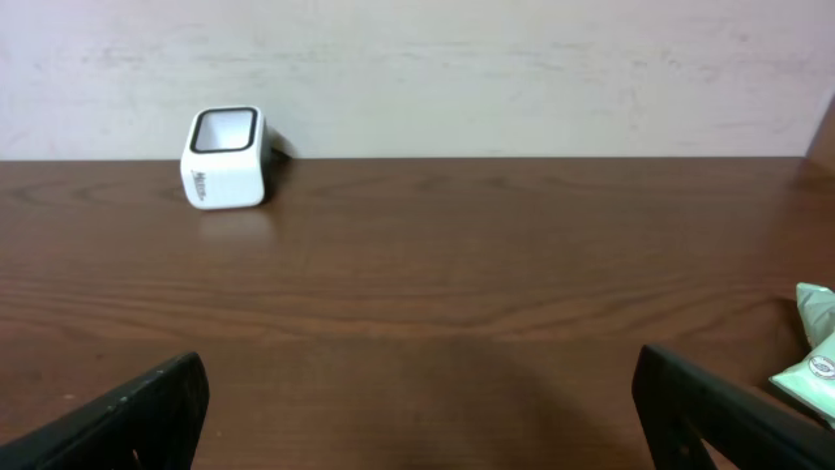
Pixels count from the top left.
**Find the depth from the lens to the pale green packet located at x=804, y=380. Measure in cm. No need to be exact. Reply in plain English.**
Estimated at 27 cm.

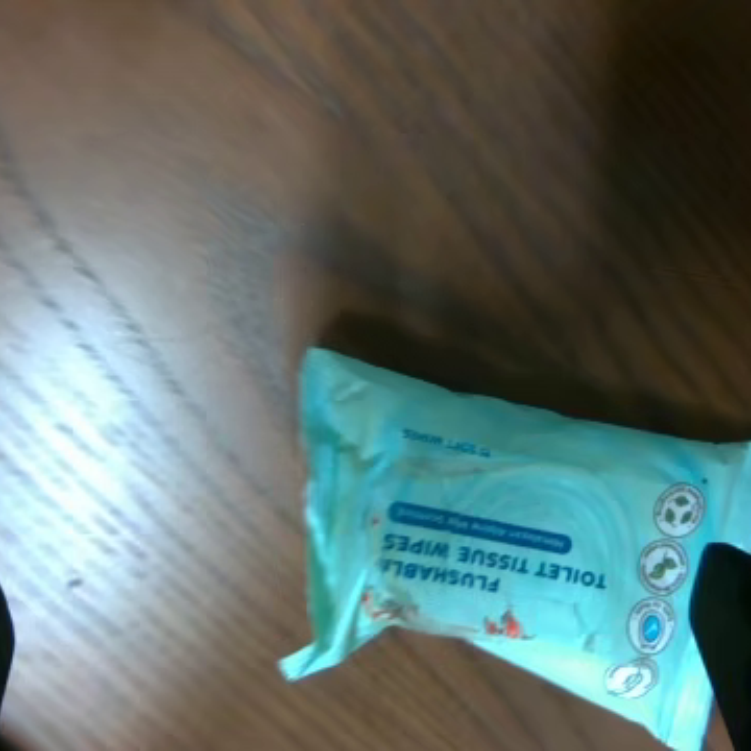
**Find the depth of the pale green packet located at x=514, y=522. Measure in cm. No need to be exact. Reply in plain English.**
Estimated at 17 cm.

